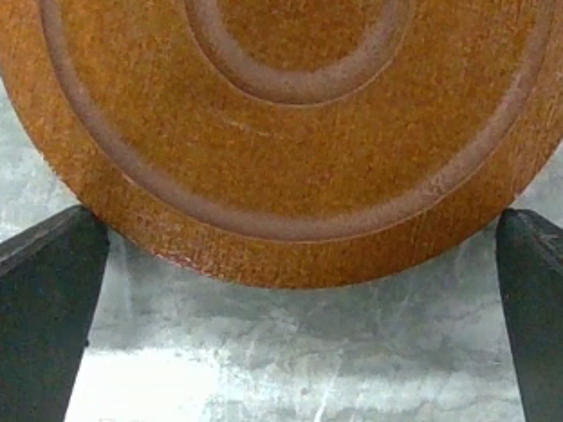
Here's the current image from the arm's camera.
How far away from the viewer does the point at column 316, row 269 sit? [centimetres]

14.6

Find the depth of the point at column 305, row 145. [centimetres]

14.3

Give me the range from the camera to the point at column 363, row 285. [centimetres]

15.9

